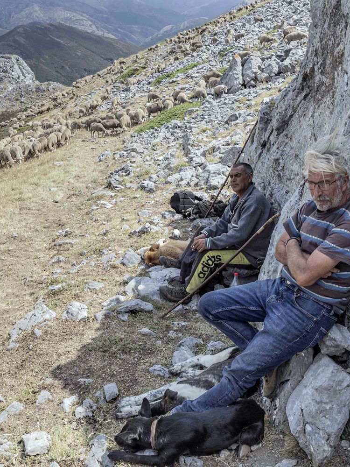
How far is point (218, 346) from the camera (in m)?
5.348
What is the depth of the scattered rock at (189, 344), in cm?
547.3
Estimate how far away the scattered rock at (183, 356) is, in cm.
518.4
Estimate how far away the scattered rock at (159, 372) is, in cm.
494.1
